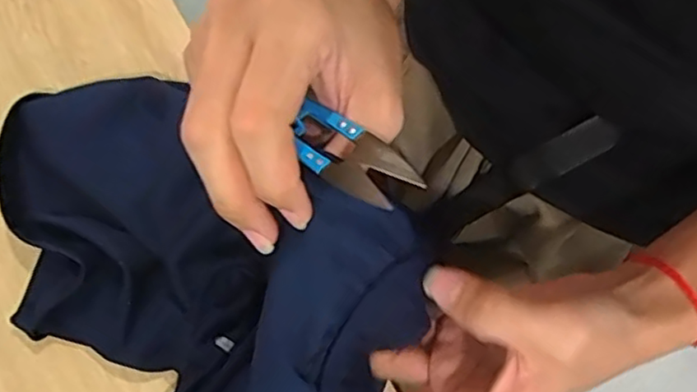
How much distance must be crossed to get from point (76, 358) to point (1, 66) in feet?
0.813

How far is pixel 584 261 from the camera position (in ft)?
1.410

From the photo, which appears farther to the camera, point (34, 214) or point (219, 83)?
point (34, 214)

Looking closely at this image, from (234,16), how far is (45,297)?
300 mm

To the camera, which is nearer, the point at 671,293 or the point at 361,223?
the point at 361,223

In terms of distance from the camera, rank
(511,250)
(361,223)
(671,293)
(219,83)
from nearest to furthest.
(219,83) → (361,223) → (671,293) → (511,250)

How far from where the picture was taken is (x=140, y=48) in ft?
1.755

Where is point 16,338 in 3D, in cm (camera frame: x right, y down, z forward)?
(-24.2, 10.6, 46.6)

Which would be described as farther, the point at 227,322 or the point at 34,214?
the point at 34,214

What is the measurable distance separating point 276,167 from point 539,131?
0.231 m

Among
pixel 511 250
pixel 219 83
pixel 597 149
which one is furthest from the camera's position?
pixel 511 250

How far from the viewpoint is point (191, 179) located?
46.2cm

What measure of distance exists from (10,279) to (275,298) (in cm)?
30.7

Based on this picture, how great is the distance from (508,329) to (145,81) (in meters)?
0.351

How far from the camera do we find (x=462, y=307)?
0.890 ft

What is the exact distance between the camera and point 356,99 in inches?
10.98

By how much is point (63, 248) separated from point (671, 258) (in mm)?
400

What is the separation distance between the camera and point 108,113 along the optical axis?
0.492 meters

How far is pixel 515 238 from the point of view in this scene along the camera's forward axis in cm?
46.1

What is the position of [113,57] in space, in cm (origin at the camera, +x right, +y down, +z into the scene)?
(-18.8, -10.9, 53.1)

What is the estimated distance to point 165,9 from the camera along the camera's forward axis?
1.793 ft

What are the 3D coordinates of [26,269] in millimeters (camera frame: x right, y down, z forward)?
(-241, 58, 484)

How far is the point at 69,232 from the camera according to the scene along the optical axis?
465 millimetres
